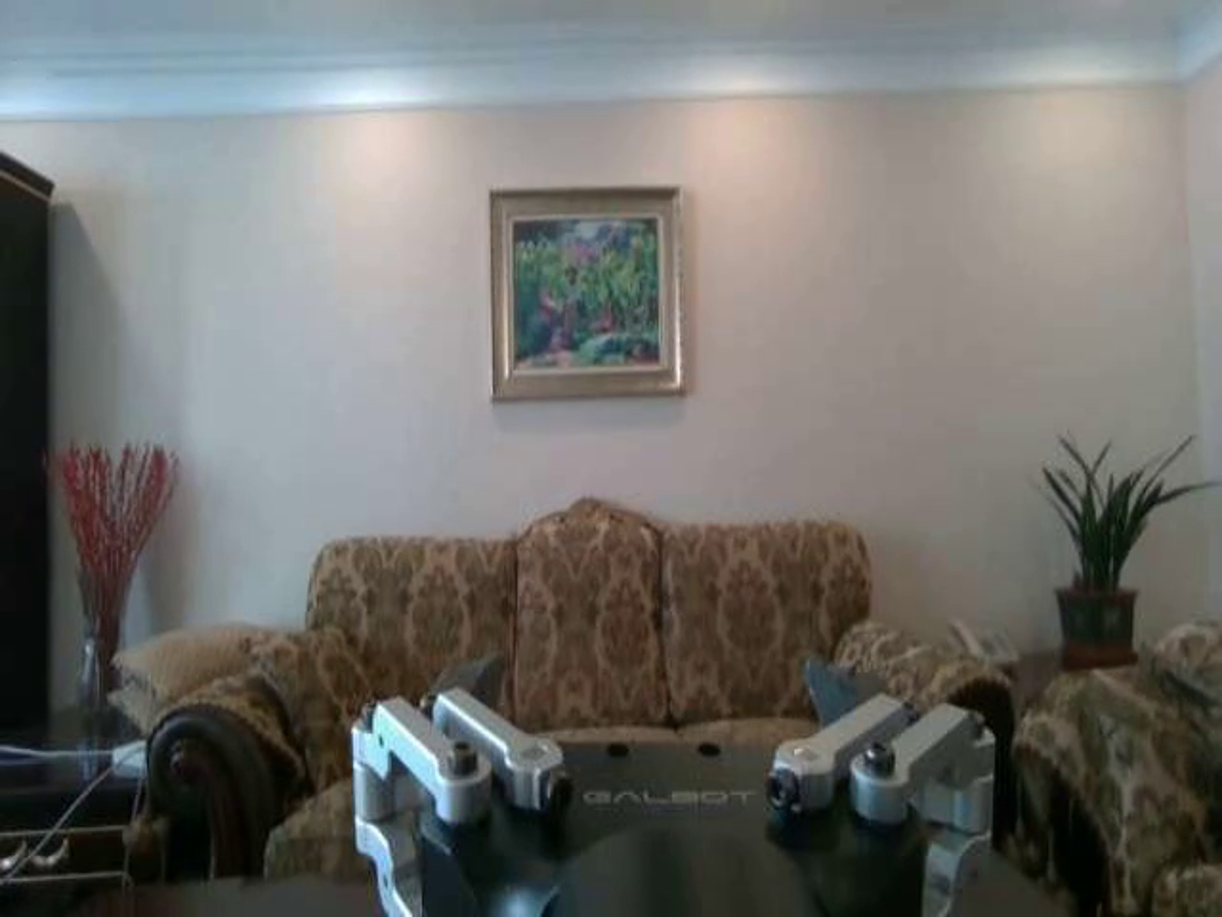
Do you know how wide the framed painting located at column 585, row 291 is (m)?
About 0.811m.
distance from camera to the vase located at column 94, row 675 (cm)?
About 231.5cm.
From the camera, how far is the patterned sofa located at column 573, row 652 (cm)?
About 224.0cm.
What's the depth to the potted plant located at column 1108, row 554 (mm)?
About 2395mm.
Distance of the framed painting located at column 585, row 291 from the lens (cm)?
About 265.8cm.
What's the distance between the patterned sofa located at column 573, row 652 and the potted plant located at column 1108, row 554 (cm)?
About 208.6cm.
